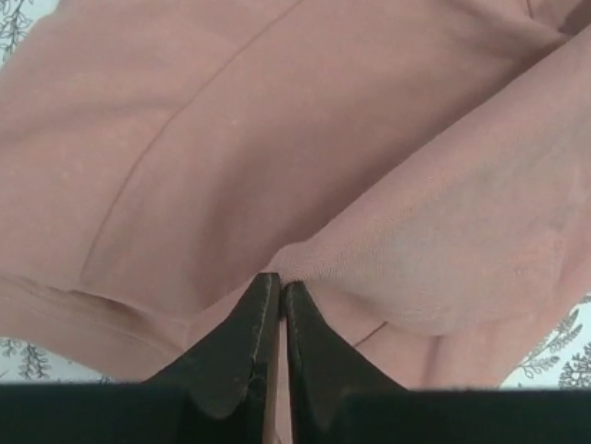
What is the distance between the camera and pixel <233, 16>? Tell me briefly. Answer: The camera's distance to pixel <233, 16> comes out to 214 mm.
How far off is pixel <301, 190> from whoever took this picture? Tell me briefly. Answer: Pixel <301, 190> sits 229 mm from the camera.
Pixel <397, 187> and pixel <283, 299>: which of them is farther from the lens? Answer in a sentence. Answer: Between pixel <283, 299> and pixel <397, 187>, the one that lies farther from the camera is pixel <397, 187>.
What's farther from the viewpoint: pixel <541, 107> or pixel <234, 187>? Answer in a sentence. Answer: Seen from the camera, of pixel <541, 107> and pixel <234, 187> the further one is pixel <234, 187>.
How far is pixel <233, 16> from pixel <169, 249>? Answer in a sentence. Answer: Measured in 3D, the distance from pixel <233, 16> to pixel <169, 249> is 97 mm.
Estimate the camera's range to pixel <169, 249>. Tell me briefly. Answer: Pixel <169, 249> is at a depth of 234 mm.
